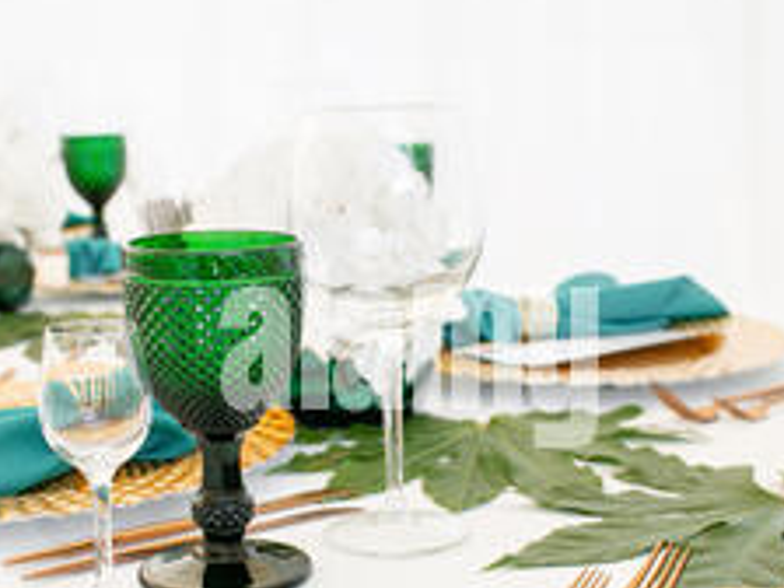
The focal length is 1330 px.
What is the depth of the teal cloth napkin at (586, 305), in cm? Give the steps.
Endpoints: (445, 326), (727, 307)
Physical size ≈ 28.4 cm
Apparent size = √((727 - 445)² + (326 - 307)²) = 283 px
Depth = focal length · physical size / apparent size = 1330 · 28.4 / 283 = 133.5 cm
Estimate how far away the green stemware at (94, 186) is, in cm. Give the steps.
Endpoints: (98, 133), (98, 237)
Physical size ≈ 15.1 cm
Apparent size = 237 - 133 = 104 px
Depth = focal length · physical size / apparent size = 1330 · 15.1 / 104 = 193.1 cm
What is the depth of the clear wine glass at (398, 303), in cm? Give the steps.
Endpoints: (373, 104), (426, 555)
Physical size ≈ 30.1 cm
Apparent size = √((426 - 373)² + (555 - 104)²) = 454 px
Depth = focal length · physical size / apparent size = 1330 · 30.1 / 454 = 88.2 cm
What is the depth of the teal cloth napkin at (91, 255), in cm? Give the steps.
Endpoints: (67, 258), (123, 258)
Physical size ≈ 7.8 cm
Apparent size = 123 - 67 = 56 px
Depth = focal length · physical size / apparent size = 1330 · 7.8 / 56 = 185.2 cm
